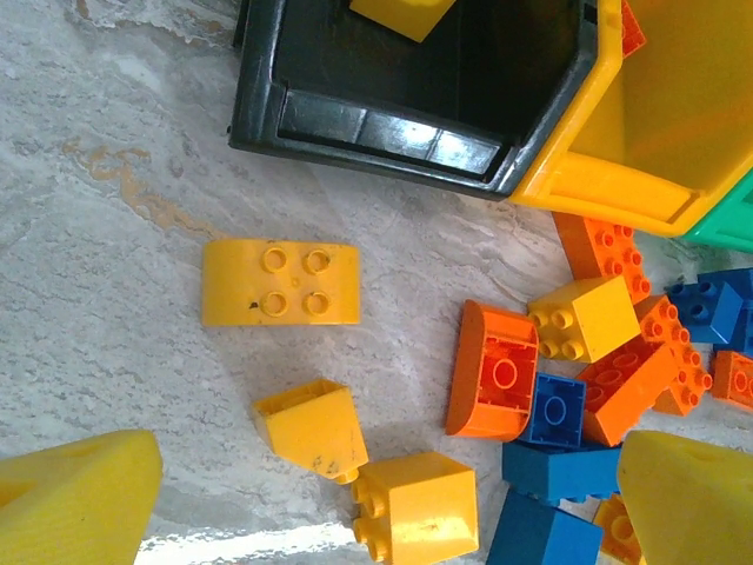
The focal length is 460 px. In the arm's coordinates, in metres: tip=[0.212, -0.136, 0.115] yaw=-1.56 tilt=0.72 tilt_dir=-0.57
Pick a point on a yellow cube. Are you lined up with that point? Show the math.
Yellow cube: at (418, 506)
Going straight down, the gripper lands at: (298, 412)
Error right in the picture ≈ 0.048 m
Error up in the picture ≈ -0.038 m
Picture right, in the arm's axes = (cos(yaw), sin(yaw)) = (cos(-1.56), sin(-1.56)) = (0.011, -1.000)
Picture up, in the arm's axes = (-sin(yaw), cos(yaw)) = (1.000, 0.011)
Move = error right × picture right + error up × picture up = 0.048 × (0.011, -1.000) + (-0.038) × (1.000, 0.011) = (-0.037, -0.048) m
Target = tip + move = (0.212, -0.136) + (-0.037, -0.048) = (0.175, -0.184) m
Distance to move = √((-0.037)² + (-0.048)²) = 0.061 m
Lined up (within 0.02 m)? 0.061 ≥ 0.02, so no
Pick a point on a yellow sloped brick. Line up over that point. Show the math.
Yellow sloped brick: at (312, 430)
Going straight down, the gripper lands at: (298, 412)
Error right in the picture ≈ 0.006 m
Error up in the picture ≈ -0.006 m
Picture right, in the arm's axes = (cos(yaw), sin(yaw)) = (cos(-1.56), sin(-1.56)) = (0.011, -1.000)
Picture up, in the arm's axes = (-sin(yaw), cos(yaw)) = (1.000, 0.011)
Move = error right × picture right + error up × picture up = 0.006 × (0.011, -1.000) + (-0.006) × (1.000, 0.011) = (-0.006, -0.006) m
Target = tip + move = (0.212, -0.136) + (-0.006, -0.006) = (0.206, -0.142) m
Distance to move = √((-0.006)² + (-0.006)²) = 0.008 m
Lined up before moving (within 0.02 m)? 0.008 < 0.02, so yes
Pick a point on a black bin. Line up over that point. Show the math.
Black bin: at (388, 124)
Going straight down, the gripper lands at: (298, 412)
Error right in the picture ≈ 0.029 m
Error up in the picture ≈ 0.105 m
Picture right, in the arm's axes = (cos(yaw), sin(yaw)) = (cos(-1.56), sin(-1.56)) = (0.011, -1.000)
Picture up, in the arm's axes = (-sin(yaw), cos(yaw)) = (1.000, 0.011)
Move = error right × picture right + error up × picture up = 0.029 × (0.011, -1.000) + 0.105 × (1.000, 0.011) = (0.105, -0.028) m
Target = tip + move = (0.212, -0.136) + (0.105, -0.028) = (0.317, -0.164) m
Distance to move = √(0.105² + (-0.028)²) = 0.109 m
Lined up before moving (within 0.02 m)? 0.109 ≥ 0.02, so no
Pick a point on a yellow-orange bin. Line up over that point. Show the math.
Yellow-orange bin: at (612, 188)
Going straight down, the gripper lands at: (298, 412)
Error right in the picture ≈ 0.147 m
Error up in the picture ≈ 0.096 m
Picture right, in the arm's axes = (cos(yaw), sin(yaw)) = (cos(-1.56), sin(-1.56)) = (0.011, -1.000)
Picture up, in the arm's axes = (-sin(yaw), cos(yaw)) = (1.000, 0.011)
Move = error right × picture right + error up × picture up = 0.147 × (0.011, -1.000) + 0.096 × (1.000, 0.011) = (0.098, -0.146) m
Target = tip + move = (0.212, -0.136) + (0.098, -0.146) = (0.310, -0.282) m
Distance to move = √(0.098² + (-0.146)²) = 0.176 m
Lined up before moving (within 0.02 m)? 0.176 ≥ 0.02, so no
